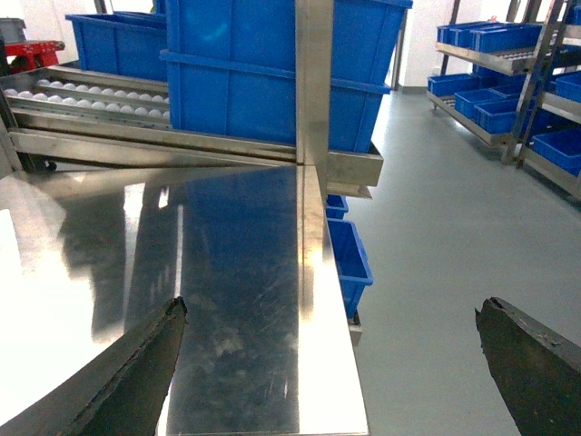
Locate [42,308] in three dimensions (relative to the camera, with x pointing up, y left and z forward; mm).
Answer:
(-90, 276, 392)

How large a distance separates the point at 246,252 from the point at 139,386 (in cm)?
40.8

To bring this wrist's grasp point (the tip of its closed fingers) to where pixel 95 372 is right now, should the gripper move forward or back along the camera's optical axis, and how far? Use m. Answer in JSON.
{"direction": "back", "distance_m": 0.028}

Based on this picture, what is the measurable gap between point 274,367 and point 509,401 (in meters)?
0.265

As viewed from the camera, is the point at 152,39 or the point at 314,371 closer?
the point at 314,371

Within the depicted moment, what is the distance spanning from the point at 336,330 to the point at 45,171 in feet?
2.283

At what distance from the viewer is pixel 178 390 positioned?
309 mm

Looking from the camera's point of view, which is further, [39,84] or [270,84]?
[39,84]

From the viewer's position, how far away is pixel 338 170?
0.817m

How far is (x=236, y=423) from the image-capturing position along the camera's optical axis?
283 millimetres

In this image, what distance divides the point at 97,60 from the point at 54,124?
52.4 cm

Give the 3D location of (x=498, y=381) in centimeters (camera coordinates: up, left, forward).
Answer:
(-3.9, -5.0, 9.0)

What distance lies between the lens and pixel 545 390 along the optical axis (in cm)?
7.5

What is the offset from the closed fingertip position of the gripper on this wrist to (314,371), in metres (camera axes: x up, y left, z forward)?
(-0.107, -0.007, 0.222)

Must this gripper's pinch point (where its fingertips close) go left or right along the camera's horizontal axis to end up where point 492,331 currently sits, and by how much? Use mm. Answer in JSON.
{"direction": "right", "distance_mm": 40}

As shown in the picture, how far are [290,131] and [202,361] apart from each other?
1.918 feet

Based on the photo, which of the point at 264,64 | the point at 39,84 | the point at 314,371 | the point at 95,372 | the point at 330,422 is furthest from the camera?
the point at 39,84

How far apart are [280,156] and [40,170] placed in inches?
20.42

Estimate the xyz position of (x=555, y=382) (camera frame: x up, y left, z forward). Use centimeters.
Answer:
(-3.1, -5.1, 7.1)

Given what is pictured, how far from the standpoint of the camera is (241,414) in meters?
0.290

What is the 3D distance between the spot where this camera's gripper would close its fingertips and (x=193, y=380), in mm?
262

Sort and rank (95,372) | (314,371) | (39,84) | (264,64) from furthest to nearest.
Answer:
(39,84) → (264,64) → (314,371) → (95,372)

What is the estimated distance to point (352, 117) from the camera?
78.9 centimetres

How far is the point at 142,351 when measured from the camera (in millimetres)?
80

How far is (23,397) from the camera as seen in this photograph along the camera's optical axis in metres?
0.303

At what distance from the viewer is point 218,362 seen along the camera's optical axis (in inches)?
13.10

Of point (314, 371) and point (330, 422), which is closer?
point (330, 422)
